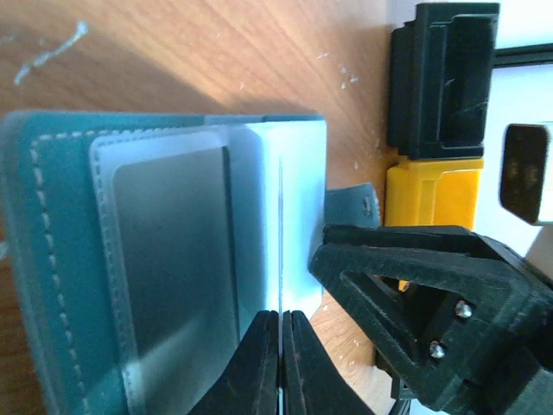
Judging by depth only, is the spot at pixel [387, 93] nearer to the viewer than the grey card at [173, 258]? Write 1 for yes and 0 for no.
0
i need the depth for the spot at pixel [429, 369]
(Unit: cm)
Approximately 13.7 cm.
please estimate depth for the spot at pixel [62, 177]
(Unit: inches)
Approximately 2.6 in.
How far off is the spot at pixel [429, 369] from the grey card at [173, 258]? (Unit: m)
Approximately 0.114 m.
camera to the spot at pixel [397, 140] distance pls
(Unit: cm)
Approximately 30.3 cm.
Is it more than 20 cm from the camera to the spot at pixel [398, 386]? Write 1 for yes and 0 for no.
1
